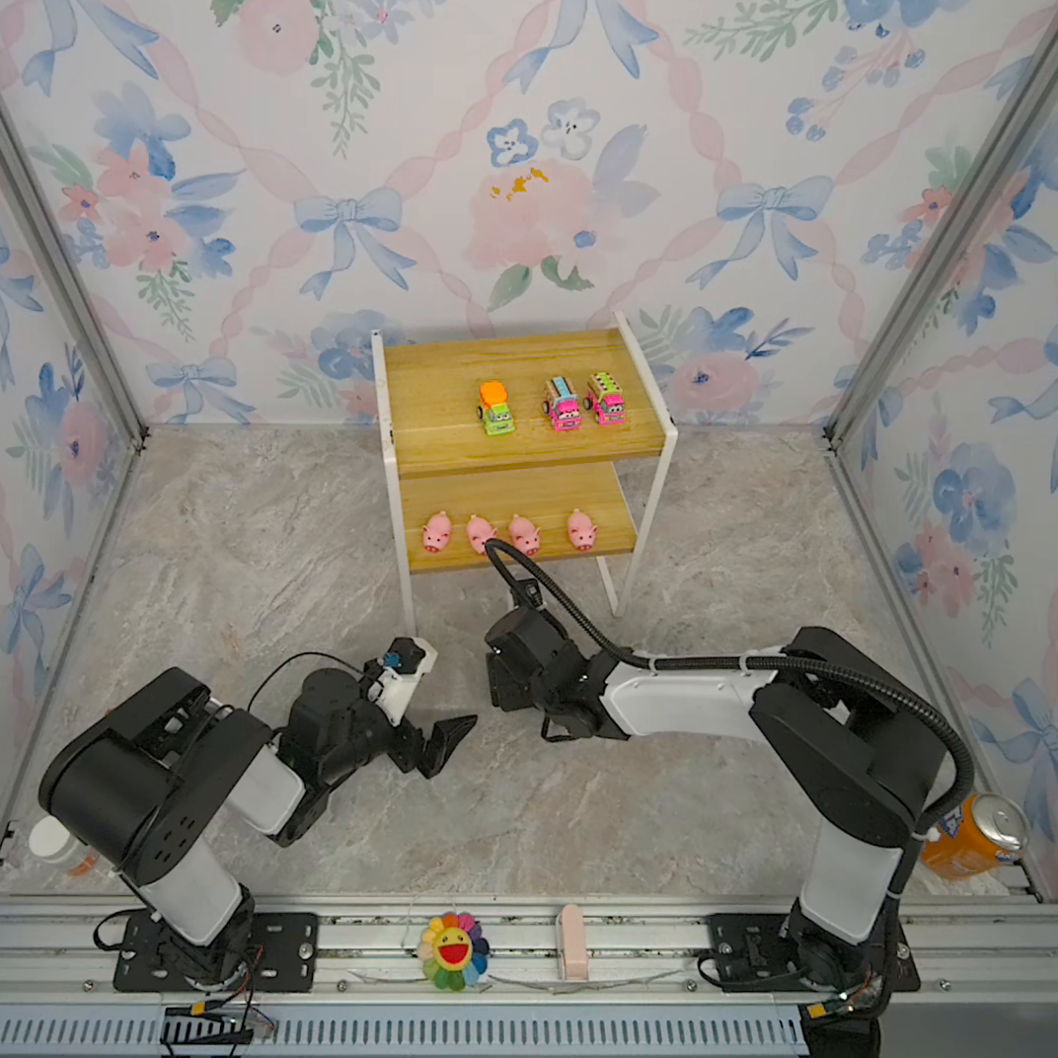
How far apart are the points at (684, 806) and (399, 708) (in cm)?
35.6
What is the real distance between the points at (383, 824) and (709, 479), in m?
0.710
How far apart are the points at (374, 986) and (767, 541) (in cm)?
77.9
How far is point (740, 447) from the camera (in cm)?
120.0
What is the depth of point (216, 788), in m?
0.494
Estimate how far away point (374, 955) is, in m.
0.771
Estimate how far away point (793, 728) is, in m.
0.487
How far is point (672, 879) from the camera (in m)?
0.804
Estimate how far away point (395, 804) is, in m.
0.852
